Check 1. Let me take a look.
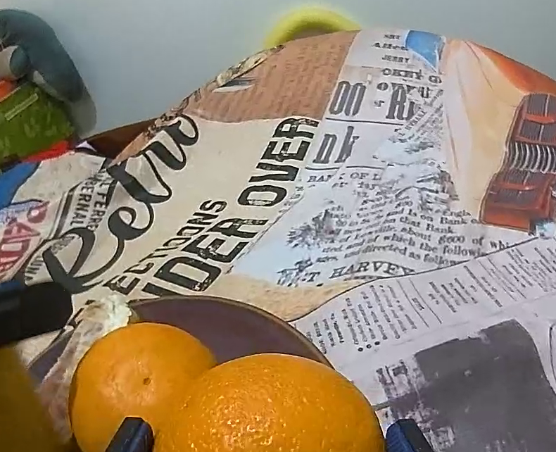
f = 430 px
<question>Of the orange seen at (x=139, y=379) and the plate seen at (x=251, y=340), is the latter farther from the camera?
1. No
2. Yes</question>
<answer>2</answer>
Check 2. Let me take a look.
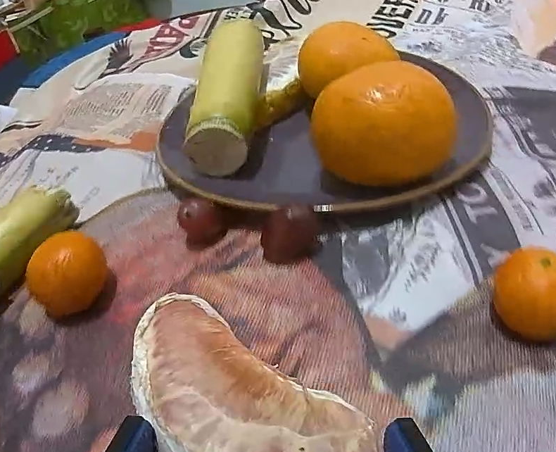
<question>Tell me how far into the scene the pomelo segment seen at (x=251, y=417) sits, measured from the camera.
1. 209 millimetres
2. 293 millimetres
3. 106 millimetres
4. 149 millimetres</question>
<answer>3</answer>
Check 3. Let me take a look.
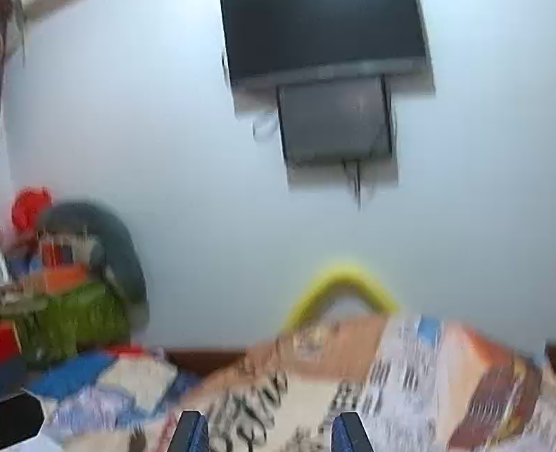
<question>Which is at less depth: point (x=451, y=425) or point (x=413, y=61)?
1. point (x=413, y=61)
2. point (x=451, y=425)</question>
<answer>2</answer>
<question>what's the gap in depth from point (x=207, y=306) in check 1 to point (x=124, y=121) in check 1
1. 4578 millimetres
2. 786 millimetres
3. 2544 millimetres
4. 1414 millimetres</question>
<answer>4</answer>
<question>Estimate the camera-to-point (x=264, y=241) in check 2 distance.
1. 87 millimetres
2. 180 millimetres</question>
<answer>2</answer>
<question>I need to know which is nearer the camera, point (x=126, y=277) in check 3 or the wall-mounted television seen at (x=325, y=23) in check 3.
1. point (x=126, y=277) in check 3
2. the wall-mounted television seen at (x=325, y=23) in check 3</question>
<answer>2</answer>
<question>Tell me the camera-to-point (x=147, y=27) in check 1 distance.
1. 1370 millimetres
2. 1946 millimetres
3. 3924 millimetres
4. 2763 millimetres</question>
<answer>1</answer>
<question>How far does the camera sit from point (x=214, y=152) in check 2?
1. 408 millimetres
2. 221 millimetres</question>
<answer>2</answer>
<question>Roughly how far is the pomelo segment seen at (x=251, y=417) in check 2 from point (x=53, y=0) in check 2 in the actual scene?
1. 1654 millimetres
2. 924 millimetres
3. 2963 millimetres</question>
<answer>1</answer>
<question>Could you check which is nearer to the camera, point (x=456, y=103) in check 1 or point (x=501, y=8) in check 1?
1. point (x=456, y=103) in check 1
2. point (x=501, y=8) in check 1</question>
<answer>1</answer>
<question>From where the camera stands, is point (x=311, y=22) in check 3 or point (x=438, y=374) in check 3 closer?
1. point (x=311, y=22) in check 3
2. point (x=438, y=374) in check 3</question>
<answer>2</answer>
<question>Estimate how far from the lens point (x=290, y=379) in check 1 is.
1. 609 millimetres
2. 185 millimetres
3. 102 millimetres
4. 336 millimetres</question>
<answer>3</answer>
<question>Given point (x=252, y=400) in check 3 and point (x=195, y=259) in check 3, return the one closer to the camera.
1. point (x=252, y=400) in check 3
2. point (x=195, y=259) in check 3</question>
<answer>1</answer>
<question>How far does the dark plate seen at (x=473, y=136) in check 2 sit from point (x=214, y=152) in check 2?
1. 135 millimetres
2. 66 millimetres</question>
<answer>1</answer>
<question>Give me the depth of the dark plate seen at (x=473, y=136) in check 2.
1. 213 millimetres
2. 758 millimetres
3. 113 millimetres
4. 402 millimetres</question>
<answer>1</answer>
